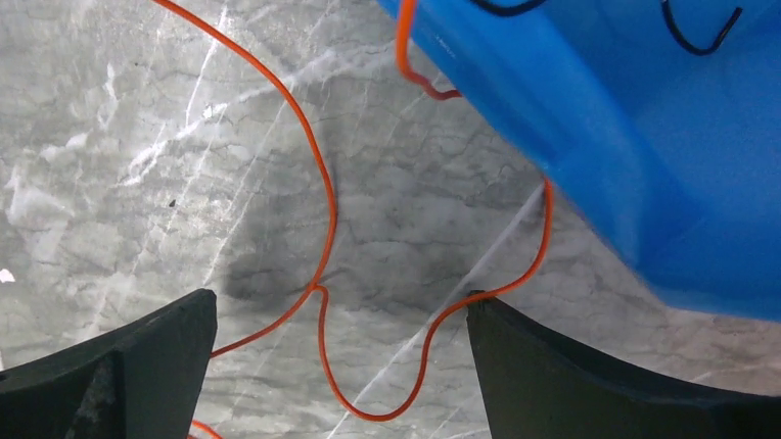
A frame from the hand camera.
1. Where does the blue two-part bin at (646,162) sit, left or right, with respect to the gripper?
Right
